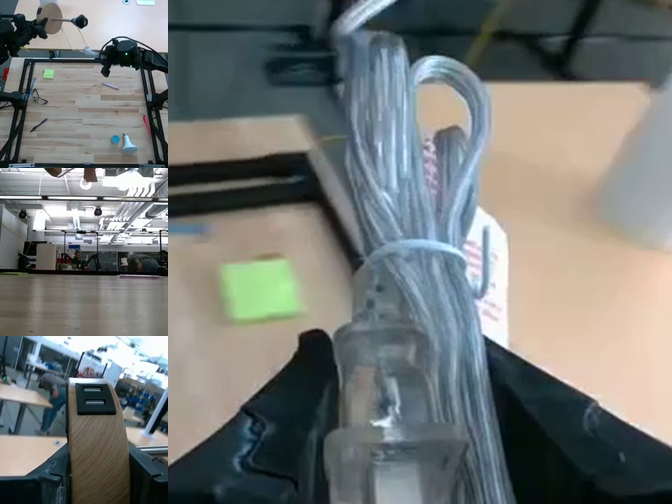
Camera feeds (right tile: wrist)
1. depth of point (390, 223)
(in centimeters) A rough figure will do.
10 cm
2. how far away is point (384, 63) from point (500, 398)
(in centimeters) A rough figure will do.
7 cm
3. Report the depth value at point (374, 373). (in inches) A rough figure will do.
4 in
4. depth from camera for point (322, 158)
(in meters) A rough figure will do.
0.77 m
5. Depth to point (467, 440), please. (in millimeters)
87 mm
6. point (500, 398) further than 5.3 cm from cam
Yes
